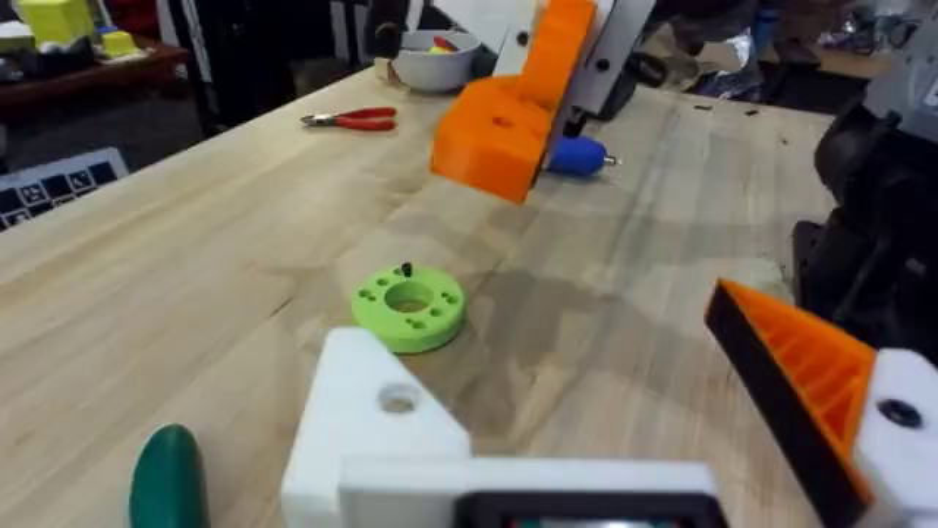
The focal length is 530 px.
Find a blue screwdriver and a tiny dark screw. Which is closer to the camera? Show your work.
Blue screwdriver: pixel (578, 156), depth ~ 61.1 cm
Tiny dark screw: pixel (406, 270), depth ~ 43.7 cm
Compare the depths: 43.7 < 61.1
Closer: tiny dark screw
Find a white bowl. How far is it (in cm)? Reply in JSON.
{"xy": [434, 59], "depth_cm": 80.2}
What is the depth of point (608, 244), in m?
0.520
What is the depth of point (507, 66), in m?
0.311
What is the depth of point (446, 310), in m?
0.405
